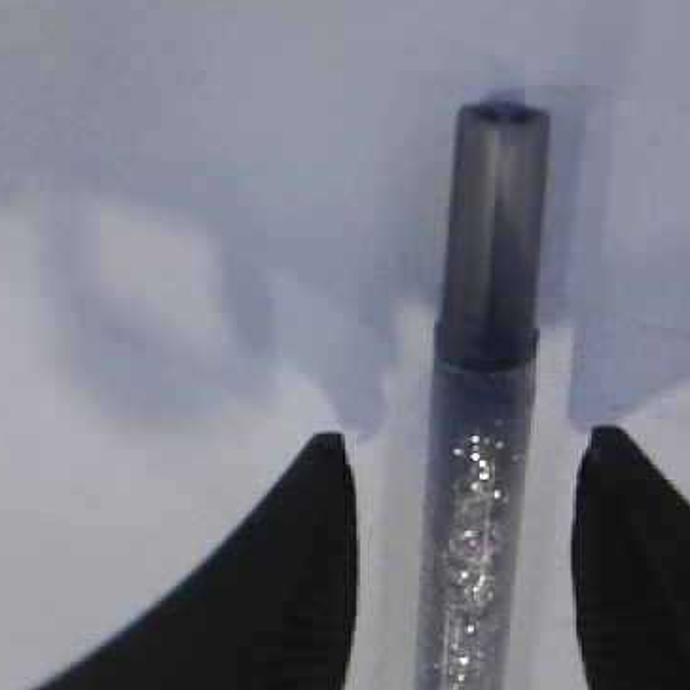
How far away along the pointing direction is the pen from the gripper fingertips?

0.2 in

Which way should you move, and how far in each direction, so you point directly at the pen?

right 0.1 in and down 0.4 in

